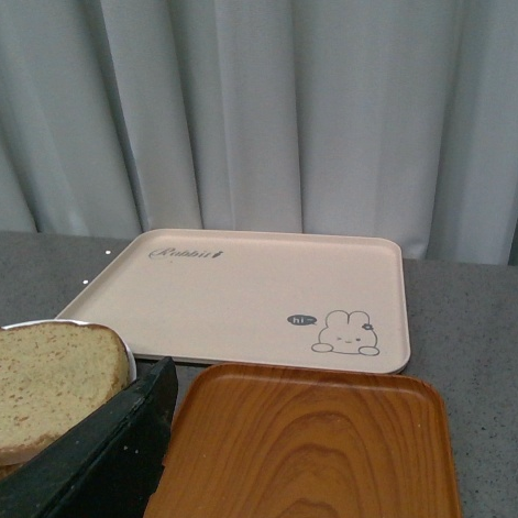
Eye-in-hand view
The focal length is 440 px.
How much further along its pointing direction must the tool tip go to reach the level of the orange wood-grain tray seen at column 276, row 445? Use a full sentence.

Along the gripper's pointing direction, the orange wood-grain tray seen at column 276, row 445 lies ahead of the fingertips by 156 millimetres.

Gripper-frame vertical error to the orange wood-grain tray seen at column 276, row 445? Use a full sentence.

The up/down move of the end effector in its own frame that lines it up with the orange wood-grain tray seen at column 276, row 445 is 228 millimetres down.

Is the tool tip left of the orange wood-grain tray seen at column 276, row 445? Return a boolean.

False

